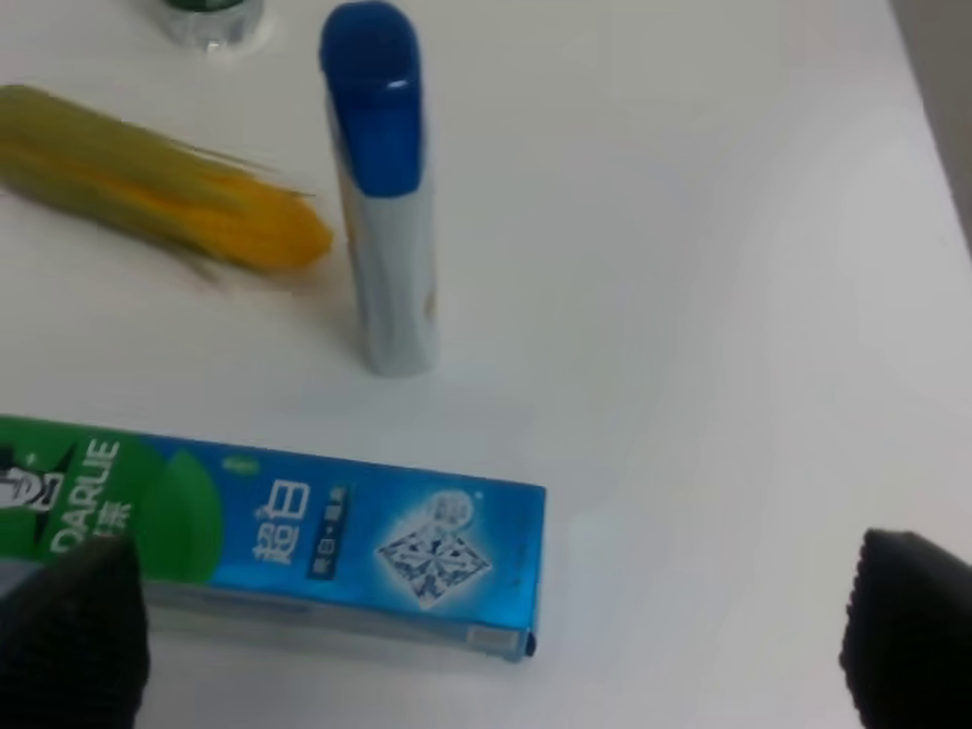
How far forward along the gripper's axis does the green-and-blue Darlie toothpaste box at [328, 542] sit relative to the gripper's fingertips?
19.5 cm more.
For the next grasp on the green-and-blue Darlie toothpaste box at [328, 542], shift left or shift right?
Left for the green-and-blue Darlie toothpaste box at [328, 542].
